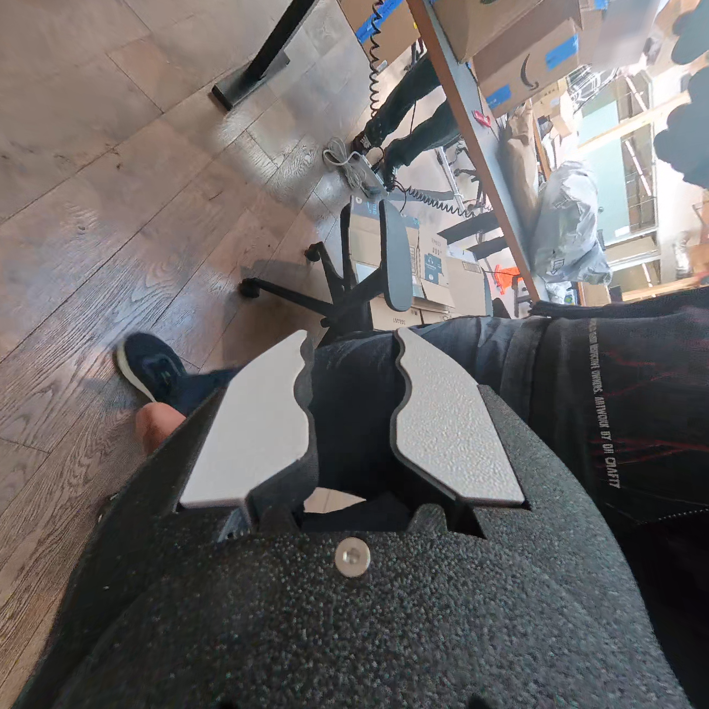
How far does the camera sit from the spot at (459, 461), in m?

about 0.070m

What depth would a depth sensor at the camera report for the spot at (305, 198), in m?

about 1.347m

Quick one: the spot at (33, 425) nearer the lens than the spot at (214, 310)?

yes

Which would the camera see as farther away: the spot at (373, 257) or the spot at (492, 269)?

the spot at (492, 269)

Depth of the spot at (550, 94) from the viewer, in m?

about 2.198m

Not the pixel distance, the real one: how far is the spot at (459, 461) from the spot at (550, 94), in m?

about 3.213m

How far is it from the spot at (305, 198) over to the spot at (214, 310), in m?

about 0.724m

Compute the norm of the vector from the spot at (33, 425) to the spot at (492, 269). I need it in m.

about 3.929m

